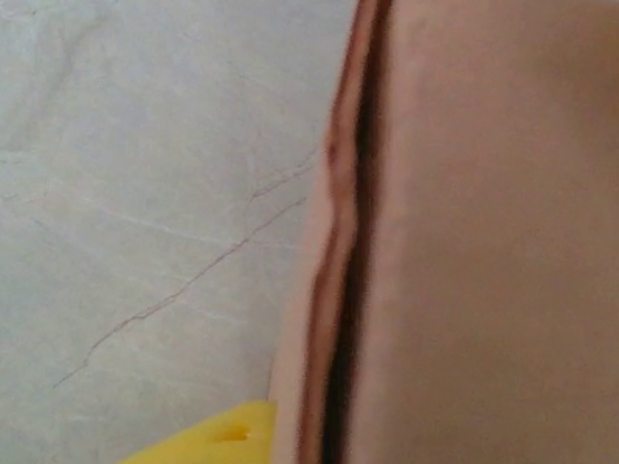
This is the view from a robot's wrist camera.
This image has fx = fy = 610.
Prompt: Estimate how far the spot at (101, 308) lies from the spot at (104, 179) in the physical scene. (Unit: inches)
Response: 1.1 inches

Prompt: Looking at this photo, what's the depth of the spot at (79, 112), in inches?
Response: 5.1 inches

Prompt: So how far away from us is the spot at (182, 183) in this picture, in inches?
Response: 5.2 inches

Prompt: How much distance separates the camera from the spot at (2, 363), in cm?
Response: 11.0 centimetres

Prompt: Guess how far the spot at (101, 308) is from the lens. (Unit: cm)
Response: 11.8 centimetres

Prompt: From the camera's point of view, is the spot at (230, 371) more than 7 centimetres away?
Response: yes

